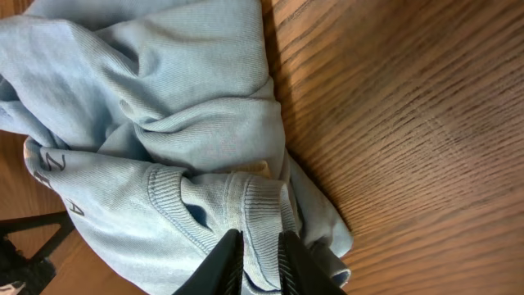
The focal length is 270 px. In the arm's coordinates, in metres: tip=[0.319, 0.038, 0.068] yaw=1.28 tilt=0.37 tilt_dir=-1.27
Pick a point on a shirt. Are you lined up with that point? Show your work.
Shirt: at (164, 98)
Spot straight below the gripper: (276, 197)
Gap right in the picture ≈ -0.068 m
Gap up in the picture ≈ 0.024 m
Picture right, in the arm's axes = (cos(yaw), sin(yaw)) = (cos(1.28), sin(1.28)) = (0.287, 0.958)
Picture up, in the arm's axes = (-sin(yaw), cos(yaw)) = (-0.958, 0.287)
Move = gap right × picture right + gap up × picture up = -0.068 × (0.287, 0.958) + 0.024 × (-0.958, 0.287) = (-0.043, -0.058) m
Target = tip + move = (0.319, 0.038) + (-0.043, -0.058) = (0.276, -0.020) m
Length of the move = √((-0.043)² + (-0.058)²) = 0.072 m
Lined up (within 0.02 m)? 0.072 ≥ 0.02, so no
